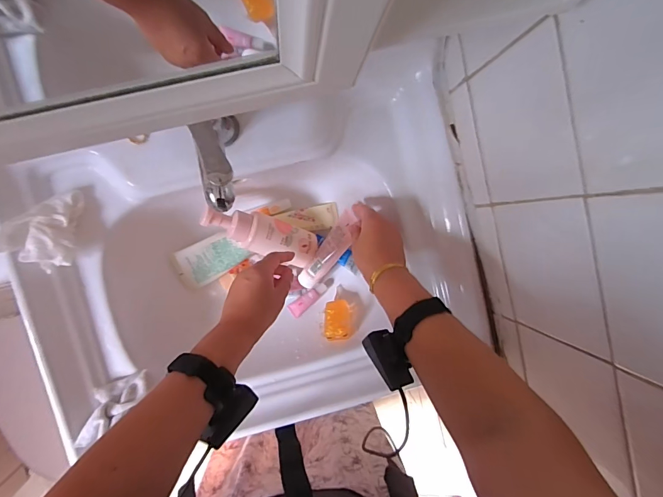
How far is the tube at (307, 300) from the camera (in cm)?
64.5
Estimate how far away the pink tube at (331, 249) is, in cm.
61.9
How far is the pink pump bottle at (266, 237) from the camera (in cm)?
59.7
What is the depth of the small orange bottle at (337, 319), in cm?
60.8
